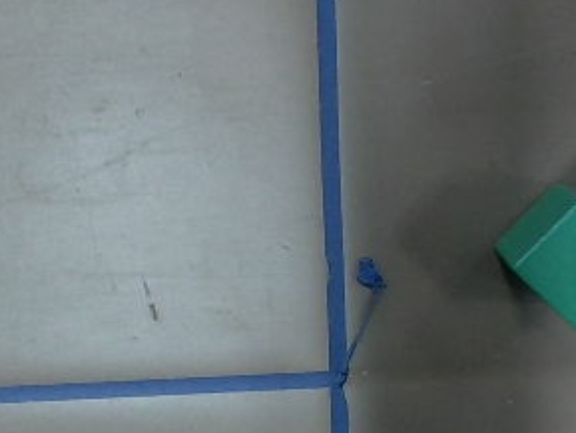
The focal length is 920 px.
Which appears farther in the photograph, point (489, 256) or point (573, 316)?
point (489, 256)

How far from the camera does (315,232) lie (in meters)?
0.503

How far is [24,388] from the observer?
0.526 meters

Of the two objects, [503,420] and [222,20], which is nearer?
[222,20]

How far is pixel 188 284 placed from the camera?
511mm

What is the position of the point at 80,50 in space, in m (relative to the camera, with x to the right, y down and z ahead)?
(-0.107, -0.086, 0.483)

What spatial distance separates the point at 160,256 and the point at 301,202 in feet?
0.272

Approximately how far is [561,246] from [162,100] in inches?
8.56

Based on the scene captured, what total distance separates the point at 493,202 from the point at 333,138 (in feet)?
0.307

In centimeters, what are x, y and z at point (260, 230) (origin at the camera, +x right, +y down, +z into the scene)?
(-1.5, 0.8, 50.4)

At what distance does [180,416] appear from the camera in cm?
52.8

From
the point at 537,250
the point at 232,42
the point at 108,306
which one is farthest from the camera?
the point at 108,306

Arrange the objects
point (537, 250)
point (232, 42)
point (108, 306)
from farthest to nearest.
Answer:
1. point (108, 306)
2. point (232, 42)
3. point (537, 250)

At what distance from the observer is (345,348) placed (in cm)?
51.8

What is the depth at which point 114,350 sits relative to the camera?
1.706 feet

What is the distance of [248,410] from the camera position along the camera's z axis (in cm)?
52.7

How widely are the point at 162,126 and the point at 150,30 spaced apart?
50 mm

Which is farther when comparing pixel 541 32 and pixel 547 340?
pixel 547 340

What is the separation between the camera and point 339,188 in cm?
49.8

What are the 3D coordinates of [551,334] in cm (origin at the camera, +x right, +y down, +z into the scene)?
(14.7, 6.6, 51.4)

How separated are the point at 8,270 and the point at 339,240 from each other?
0.596ft

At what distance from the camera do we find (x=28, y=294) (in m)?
0.513

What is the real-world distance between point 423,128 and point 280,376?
0.160 m
